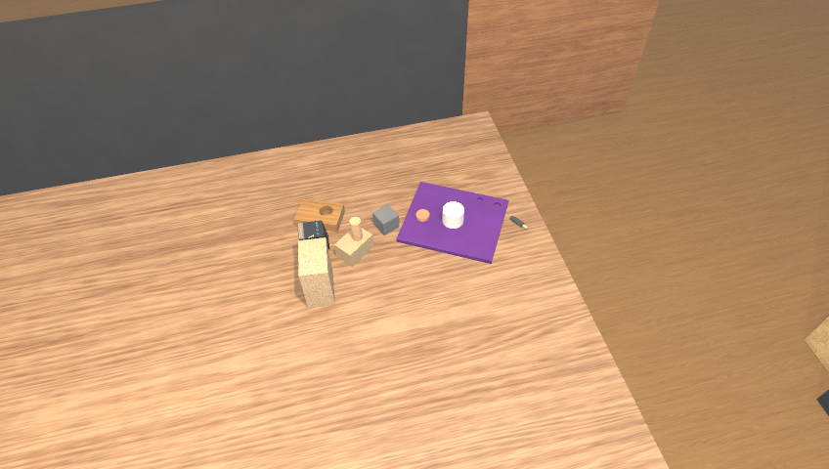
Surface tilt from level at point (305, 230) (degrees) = 27
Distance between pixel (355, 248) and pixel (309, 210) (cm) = 14.9
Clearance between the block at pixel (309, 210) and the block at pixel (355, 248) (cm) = 3.9
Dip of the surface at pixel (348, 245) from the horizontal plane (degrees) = 1
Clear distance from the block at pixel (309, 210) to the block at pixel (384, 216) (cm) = 6.6
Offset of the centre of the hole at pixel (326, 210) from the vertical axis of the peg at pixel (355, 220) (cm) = 10.6
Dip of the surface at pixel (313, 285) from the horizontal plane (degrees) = 90
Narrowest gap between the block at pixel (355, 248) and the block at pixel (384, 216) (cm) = 3.2
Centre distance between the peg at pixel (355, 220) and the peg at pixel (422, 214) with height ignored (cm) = 14.5
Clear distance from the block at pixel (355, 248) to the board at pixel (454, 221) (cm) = 4.6
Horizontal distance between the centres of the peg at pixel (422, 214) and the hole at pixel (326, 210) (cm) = 19.4
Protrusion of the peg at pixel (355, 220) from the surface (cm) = 4.7
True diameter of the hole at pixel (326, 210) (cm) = 2.8
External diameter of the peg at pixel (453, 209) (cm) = 4.3
